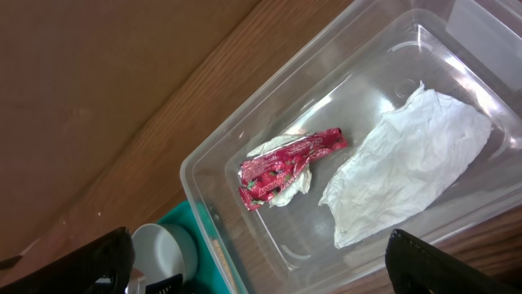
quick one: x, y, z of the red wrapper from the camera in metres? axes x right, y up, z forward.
(0.013, -0.031, 0.315)

